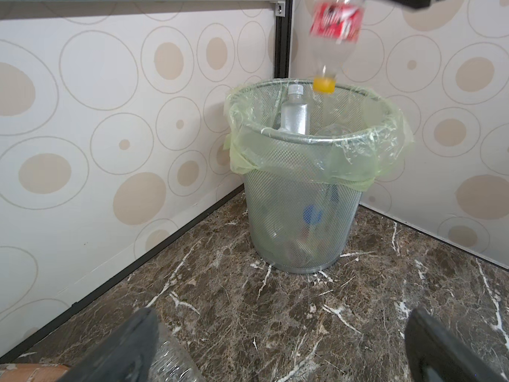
After a pan to centre the brown-labelled bottle at (x=14, y=380) that stops halfway, on which side of centre does the brown-labelled bottle at (x=14, y=380) remain, left or right?
left
Suppose the brown-labelled bottle at (x=14, y=380) leans over sideways onto the red-labelled bottle at (x=336, y=24). Which side of the brown-labelled bottle at (x=14, y=380) should be propped, right or left, camera's view?
right
To tow the red-labelled bottle at (x=336, y=24) closer to the centre of the photo, which side of it should the rope be tied to, right or left?
left
